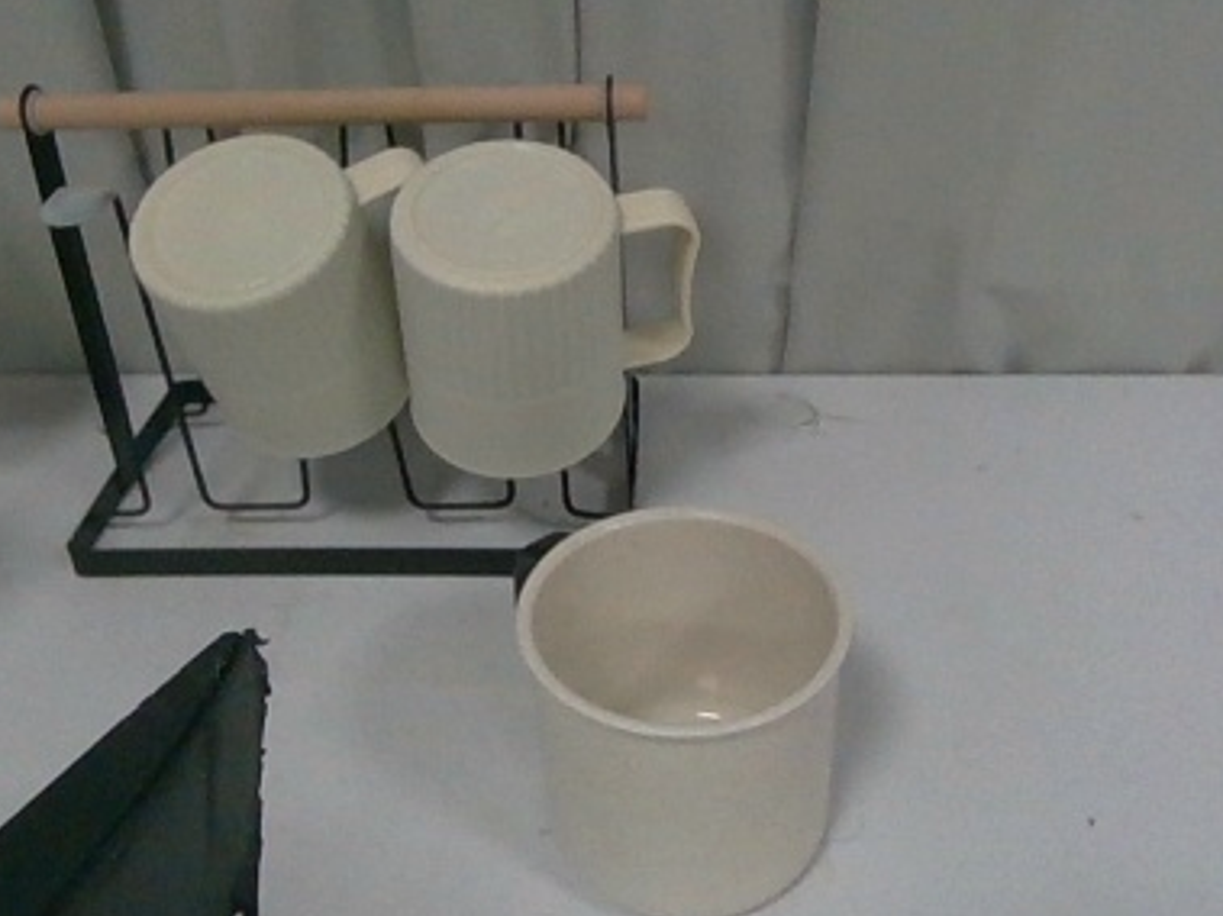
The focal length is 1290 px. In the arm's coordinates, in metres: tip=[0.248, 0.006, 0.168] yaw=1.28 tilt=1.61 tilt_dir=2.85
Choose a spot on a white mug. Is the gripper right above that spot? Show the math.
White mug: at (508, 230)
Spot straight below the gripper: below the picture
Error right in the picture ≈ -0.051 m
Error up in the picture ≈ 0.309 m
Picture right, in the arm's axes = (cos(yaw), sin(yaw)) = (cos(1.28), sin(1.28)) = (0.287, 0.958)
Picture up, in the arm's axes = (-sin(yaw), cos(yaw)) = (-0.958, 0.287)
Move = error right · picture right + error up · picture up = -0.051 · (0.287, 0.958) + 0.309 · (-0.958, 0.287) = (-0.311, 0.040) m
Target = tip + move = (0.248, 0.006) + (-0.311, 0.040) = (-0.063, 0.046) m
Length of the move = √((-0.311)² + 0.040²) = 0.314 m
Lined up (within 0.02 m)? 0.314 ≥ 0.02, so no
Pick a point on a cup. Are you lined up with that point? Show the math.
Cup: at (685, 633)
Spot straight below the gripper: below the picture
Error right in the picture ≈ 0.004 m
Error up in the picture ≈ 0.253 m
Picture right, in the arm's axes = (cos(yaw), sin(yaw)) = (cos(1.28), sin(1.28)) = (0.287, 0.958)
Picture up, in the arm's axes = (-sin(yaw), cos(yaw)) = (-0.958, 0.287)
Move = error right · picture right + error up · picture up = 0.004 · (0.287, 0.958) + 0.253 · (-0.958, 0.287) = (-0.241, 0.076) m
Target = tip + move = (0.248, 0.006) + (-0.241, 0.076) = (0.007, 0.082) m
Length of the move = √((-0.241)² + 0.076²) = 0.253 m
Lined up (within 0.02 m)? 0.253 ≥ 0.02, so no
